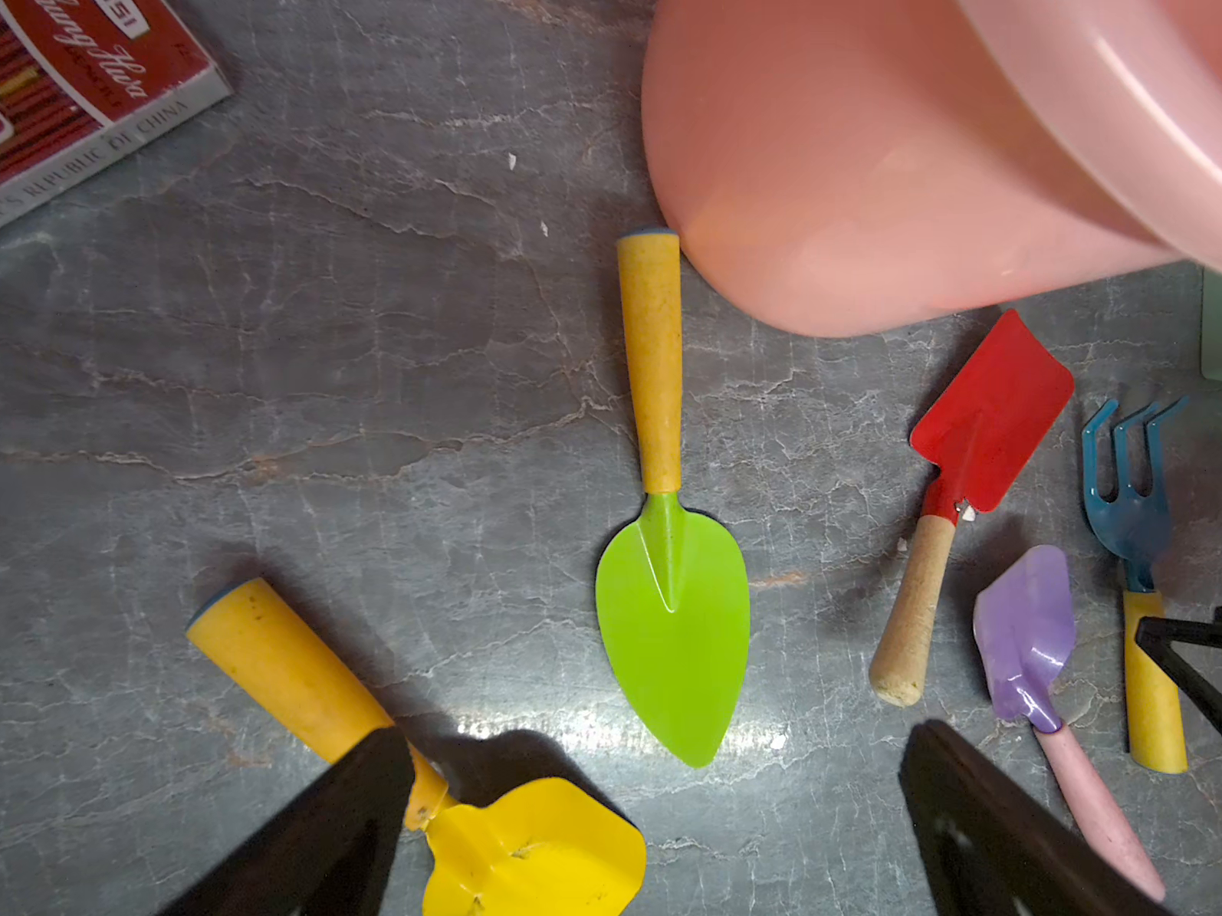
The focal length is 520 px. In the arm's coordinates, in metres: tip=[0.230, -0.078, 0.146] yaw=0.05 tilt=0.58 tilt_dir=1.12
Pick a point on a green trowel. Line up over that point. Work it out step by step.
Green trowel: pixel (671, 572)
Where the gripper would land: (564, 588)
Offset right in the picture ≈ 0.047 m
Offset up in the picture ≈ 0.005 m
Picture right, in the arm's axes = (cos(yaw), sin(yaw)) = (cos(0.05), sin(0.05)) = (0.999, 0.050)
Picture up, in the arm's axes = (-sin(yaw), cos(yaw)) = (-0.050, 0.999)
Move = offset right · picture right + offset up · picture up = 0.047 · (0.999, 0.050) + 0.005 · (-0.050, 0.999) = (0.047, 0.007) m
Goal = tip + move = (0.230, -0.078) + (0.047, 0.007) = (0.277, -0.071) m
Length of the move = √(0.047² + 0.007²) = 0.048 m
Already lined up (within 0.02 m)? 0.048 ≥ 0.02, so no
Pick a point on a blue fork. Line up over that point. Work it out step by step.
Blue fork: pixel (1131, 522)
Where the gripper would land: (564, 588)
Offset right in the picture ≈ 0.350 m
Offset up in the picture ≈ 0.019 m
Picture right, in the arm's axes = (cos(yaw), sin(yaw)) = (cos(0.05), sin(0.05)) = (0.999, 0.050)
Picture up, in the arm's axes = (-sin(yaw), cos(yaw)) = (-0.050, 0.999)
Move = offset right · picture right + offset up · picture up = 0.350 · (0.999, 0.050) + 0.019 · (-0.050, 0.999) = (0.349, 0.036) m
Goal = tip + move = (0.230, -0.078) + (0.349, 0.036) = (0.579, -0.042) m
Length of the move = √(0.349² + 0.036²) = 0.351 m
Already lined up (within 0.02 m)? 0.351 ≥ 0.02, so no
